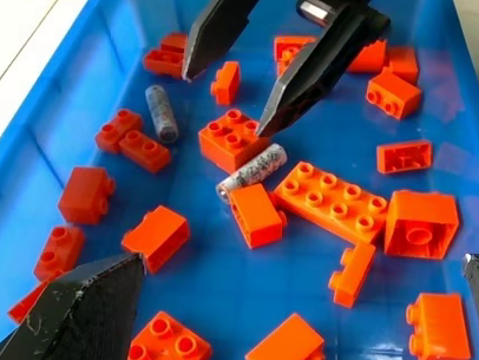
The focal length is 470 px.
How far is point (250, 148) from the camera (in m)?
0.263
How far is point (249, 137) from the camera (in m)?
0.264
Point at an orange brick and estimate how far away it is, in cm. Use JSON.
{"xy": [290, 349], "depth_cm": 19.5}
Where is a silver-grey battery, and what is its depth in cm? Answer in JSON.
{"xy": [261, 167], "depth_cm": 25.9}
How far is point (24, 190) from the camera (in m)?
0.218
